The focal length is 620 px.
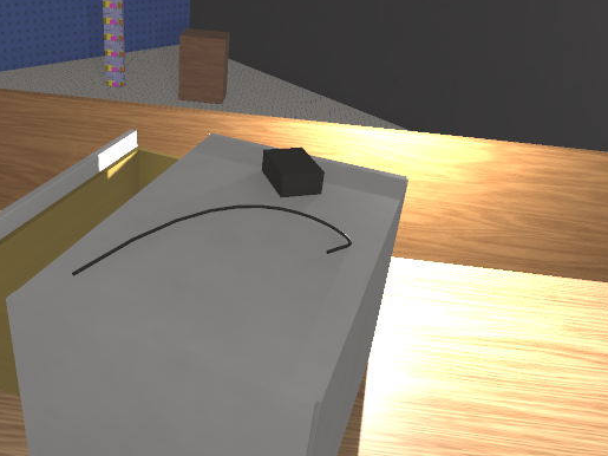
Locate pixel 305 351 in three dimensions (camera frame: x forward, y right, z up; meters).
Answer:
(0.522, 0.000, -0.102)

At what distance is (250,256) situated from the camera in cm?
63.2

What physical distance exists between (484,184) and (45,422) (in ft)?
3.134

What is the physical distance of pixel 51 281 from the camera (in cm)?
55.7

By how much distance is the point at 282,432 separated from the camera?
0.496 metres

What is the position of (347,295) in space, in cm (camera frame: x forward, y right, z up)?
(59.6, 4.0, -6.4)

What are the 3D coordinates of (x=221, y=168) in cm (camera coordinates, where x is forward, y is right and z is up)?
(80.0, -10.8, 7.8)

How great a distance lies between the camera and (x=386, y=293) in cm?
114.1

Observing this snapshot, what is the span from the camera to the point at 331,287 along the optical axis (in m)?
0.604

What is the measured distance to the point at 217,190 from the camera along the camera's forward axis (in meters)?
0.746

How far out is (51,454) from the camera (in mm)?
618

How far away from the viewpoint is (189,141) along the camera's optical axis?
1.241 metres

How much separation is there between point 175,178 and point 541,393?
2.075ft

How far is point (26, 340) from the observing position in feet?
1.791
